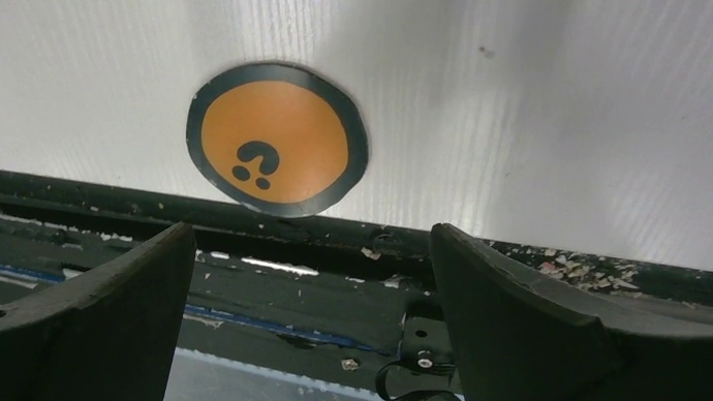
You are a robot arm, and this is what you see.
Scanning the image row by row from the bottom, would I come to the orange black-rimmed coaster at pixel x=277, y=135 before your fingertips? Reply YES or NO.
NO.
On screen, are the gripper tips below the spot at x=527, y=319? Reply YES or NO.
NO.
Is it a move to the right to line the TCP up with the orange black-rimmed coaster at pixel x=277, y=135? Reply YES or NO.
NO
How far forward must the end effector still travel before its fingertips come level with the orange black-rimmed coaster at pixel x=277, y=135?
Roughly 6.6 centimeters ahead of the tips.
